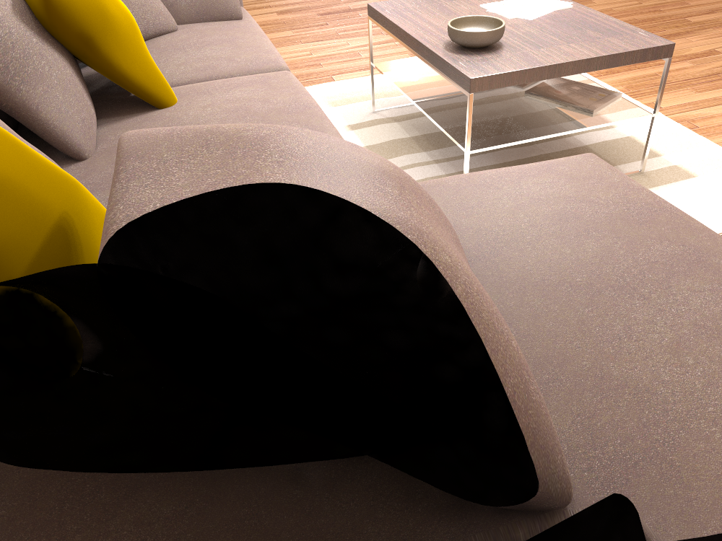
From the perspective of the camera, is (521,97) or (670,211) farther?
(521,97)

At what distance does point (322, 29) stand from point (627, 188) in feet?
11.6

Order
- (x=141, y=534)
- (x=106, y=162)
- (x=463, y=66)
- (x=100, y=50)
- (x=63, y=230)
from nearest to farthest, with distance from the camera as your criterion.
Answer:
(x=141, y=534) < (x=63, y=230) < (x=106, y=162) < (x=100, y=50) < (x=463, y=66)

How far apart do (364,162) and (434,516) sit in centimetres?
56

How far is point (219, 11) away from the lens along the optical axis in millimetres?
2904

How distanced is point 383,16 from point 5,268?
2.30 meters

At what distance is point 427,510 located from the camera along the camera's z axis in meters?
0.91

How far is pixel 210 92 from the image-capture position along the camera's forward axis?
87.1 inches

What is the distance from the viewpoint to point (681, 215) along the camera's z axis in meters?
1.50

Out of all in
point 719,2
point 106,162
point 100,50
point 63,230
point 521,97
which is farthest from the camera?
point 719,2

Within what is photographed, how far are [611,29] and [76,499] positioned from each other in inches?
100.0

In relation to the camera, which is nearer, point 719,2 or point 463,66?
point 463,66

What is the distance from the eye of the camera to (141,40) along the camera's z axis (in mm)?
2123

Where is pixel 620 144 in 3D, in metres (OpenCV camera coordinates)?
(1.20, -0.58, 2.96)

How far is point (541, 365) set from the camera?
109cm

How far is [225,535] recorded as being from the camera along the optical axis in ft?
2.90

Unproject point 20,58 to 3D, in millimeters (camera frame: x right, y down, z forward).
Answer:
(-926, -579, 1743)

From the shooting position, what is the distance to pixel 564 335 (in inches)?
44.9

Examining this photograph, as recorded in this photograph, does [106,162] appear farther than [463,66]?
No

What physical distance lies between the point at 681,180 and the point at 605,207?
4.71ft

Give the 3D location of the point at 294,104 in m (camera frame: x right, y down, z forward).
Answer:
(-0.22, -0.55, 2.11)

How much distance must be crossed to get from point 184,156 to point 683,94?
322cm

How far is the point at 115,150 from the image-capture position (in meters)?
1.88
